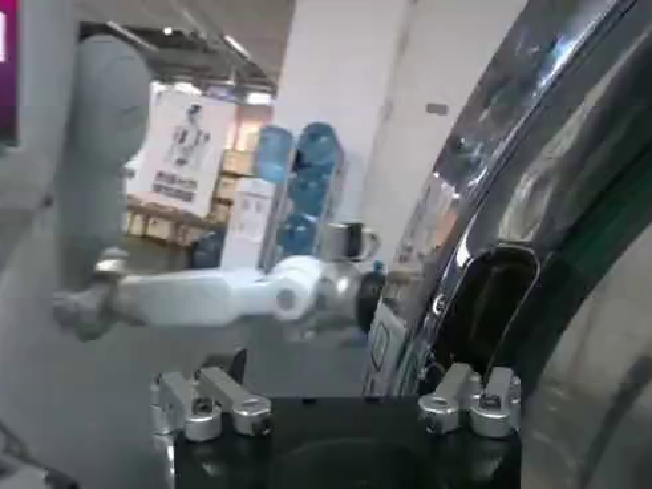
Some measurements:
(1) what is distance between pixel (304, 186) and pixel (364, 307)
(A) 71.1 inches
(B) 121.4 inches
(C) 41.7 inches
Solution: (A)
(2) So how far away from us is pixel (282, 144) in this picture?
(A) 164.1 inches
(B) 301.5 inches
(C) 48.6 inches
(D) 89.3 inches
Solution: (D)
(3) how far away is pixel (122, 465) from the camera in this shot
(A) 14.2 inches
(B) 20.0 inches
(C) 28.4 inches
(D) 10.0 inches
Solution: (C)
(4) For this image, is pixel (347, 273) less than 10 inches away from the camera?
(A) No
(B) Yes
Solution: (A)
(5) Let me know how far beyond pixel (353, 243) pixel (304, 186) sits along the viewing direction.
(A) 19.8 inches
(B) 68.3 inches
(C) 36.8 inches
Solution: (B)
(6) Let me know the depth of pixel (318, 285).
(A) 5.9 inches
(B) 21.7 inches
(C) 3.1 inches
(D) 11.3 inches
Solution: (B)
